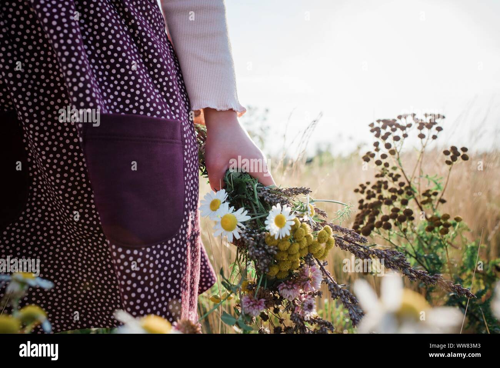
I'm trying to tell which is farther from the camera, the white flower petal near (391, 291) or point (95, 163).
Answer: point (95, 163)
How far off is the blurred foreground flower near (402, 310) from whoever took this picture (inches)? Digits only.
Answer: 5.9
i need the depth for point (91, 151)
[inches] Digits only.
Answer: 8.1
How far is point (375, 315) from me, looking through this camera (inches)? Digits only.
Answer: 6.1
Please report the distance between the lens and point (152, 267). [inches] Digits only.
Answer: 8.5
